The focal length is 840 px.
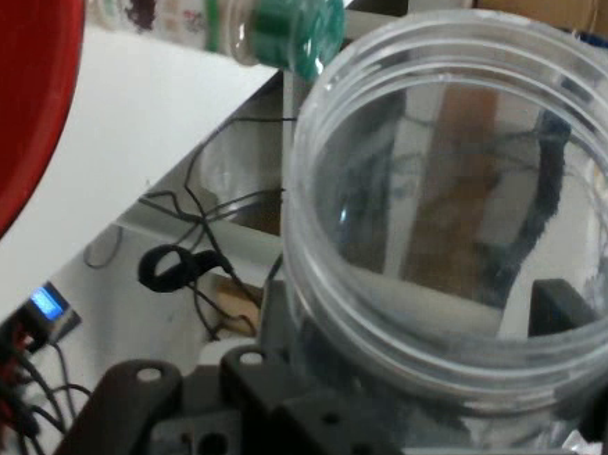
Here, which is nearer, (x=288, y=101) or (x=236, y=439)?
(x=236, y=439)

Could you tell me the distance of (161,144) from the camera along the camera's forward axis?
42.0cm

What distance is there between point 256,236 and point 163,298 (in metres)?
0.767

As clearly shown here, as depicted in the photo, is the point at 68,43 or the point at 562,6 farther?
the point at 562,6

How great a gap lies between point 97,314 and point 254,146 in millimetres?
440

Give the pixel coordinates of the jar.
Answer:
(483,221)

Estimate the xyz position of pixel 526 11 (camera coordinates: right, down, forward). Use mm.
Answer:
(341, -332, 1302)

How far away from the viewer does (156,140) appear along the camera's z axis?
0.414 m

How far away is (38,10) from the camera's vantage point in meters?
0.240

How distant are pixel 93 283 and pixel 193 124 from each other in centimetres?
96.9

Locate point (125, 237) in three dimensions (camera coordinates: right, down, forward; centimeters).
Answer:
(-30.0, 1.8, 140.6)

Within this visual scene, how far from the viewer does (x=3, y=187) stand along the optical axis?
0.240 metres

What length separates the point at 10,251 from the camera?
0.336m

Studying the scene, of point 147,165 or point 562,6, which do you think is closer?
point 147,165

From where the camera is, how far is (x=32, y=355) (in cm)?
74.7

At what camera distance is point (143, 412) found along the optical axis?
0.427 ft

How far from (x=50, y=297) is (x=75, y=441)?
672mm

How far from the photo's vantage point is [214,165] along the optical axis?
1.577m
